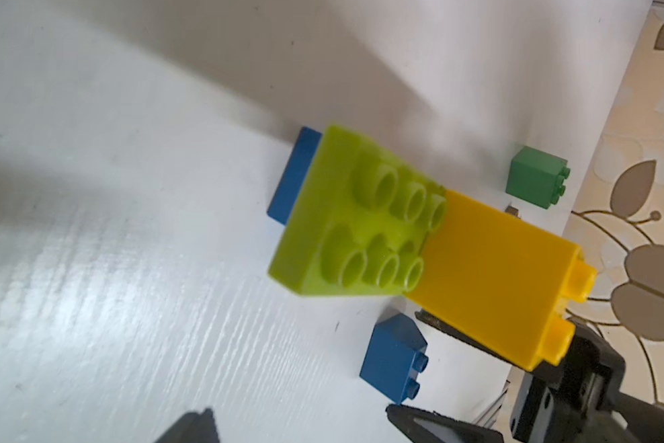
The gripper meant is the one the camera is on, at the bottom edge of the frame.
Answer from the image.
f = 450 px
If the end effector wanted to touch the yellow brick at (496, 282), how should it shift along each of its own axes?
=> About 28 mm right, 6 mm up and 40 mm forward.
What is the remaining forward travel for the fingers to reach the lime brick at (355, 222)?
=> Roughly 23 mm ahead of the tips.
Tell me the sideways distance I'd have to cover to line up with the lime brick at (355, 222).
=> 10 mm left, more or less.
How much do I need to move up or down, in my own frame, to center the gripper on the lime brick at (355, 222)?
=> A correction of 36 mm up.
